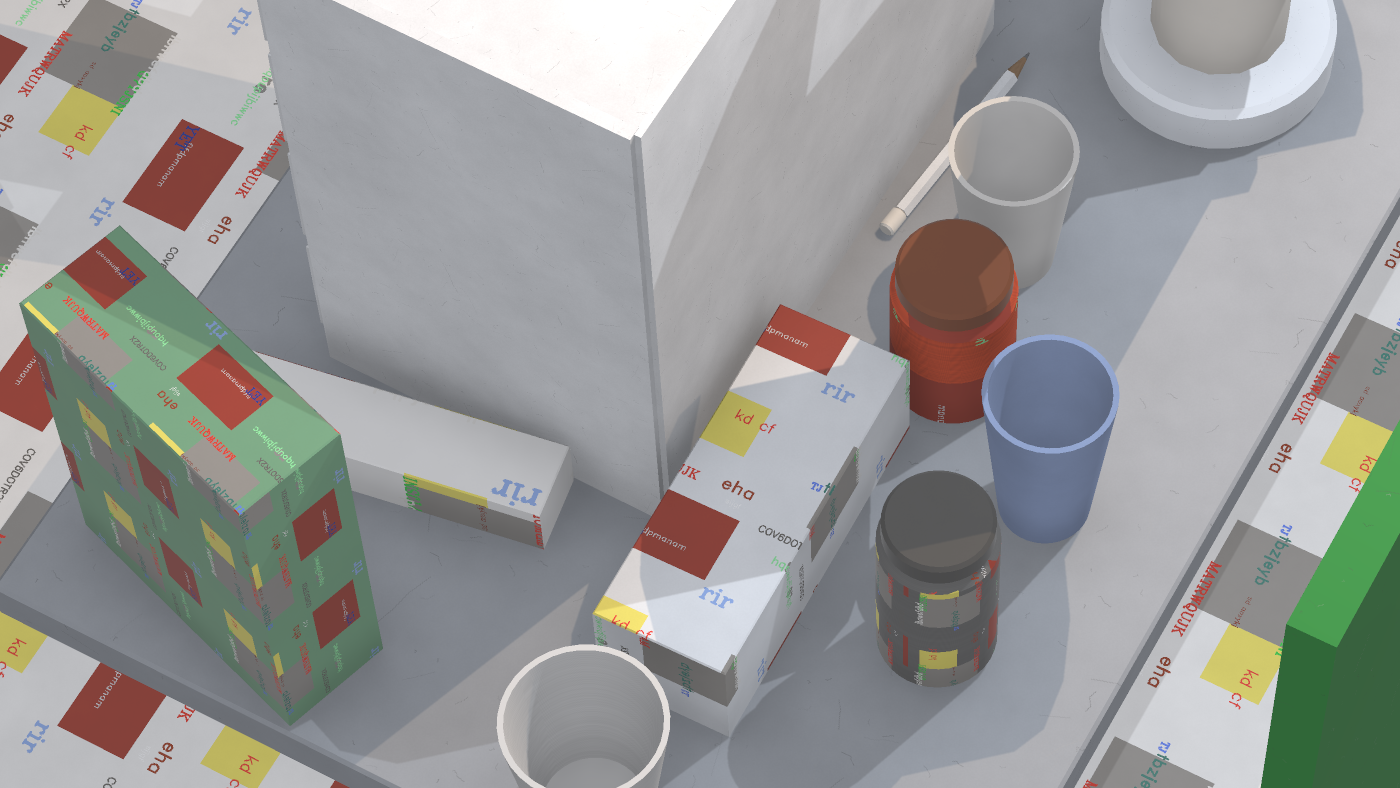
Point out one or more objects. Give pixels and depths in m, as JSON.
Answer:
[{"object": "jar", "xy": [952, 314], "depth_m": 2.362}, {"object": "box", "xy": [206, 473], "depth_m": 2.201}]

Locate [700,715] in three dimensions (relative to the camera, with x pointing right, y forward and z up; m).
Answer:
(0.000, 2.363, -0.158)

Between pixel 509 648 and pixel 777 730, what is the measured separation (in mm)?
141

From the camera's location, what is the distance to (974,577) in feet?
7.506

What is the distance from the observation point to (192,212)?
11.153 feet

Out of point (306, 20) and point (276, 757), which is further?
point (276, 757)

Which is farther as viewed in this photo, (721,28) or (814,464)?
(814,464)

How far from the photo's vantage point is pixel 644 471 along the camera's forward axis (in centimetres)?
239.4

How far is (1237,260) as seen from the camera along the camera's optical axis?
2496 mm

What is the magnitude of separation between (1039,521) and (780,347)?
155 mm

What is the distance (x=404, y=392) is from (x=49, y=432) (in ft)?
2.930

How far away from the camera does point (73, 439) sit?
2342 mm

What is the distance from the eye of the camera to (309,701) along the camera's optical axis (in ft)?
7.795

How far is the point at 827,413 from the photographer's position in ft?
7.803

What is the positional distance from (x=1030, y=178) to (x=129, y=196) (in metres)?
1.091

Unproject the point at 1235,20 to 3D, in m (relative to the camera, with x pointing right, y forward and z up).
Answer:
(0.275, 2.470, 0.192)

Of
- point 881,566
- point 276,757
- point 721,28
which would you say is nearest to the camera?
point 721,28

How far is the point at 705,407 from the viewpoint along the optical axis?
94.42 inches
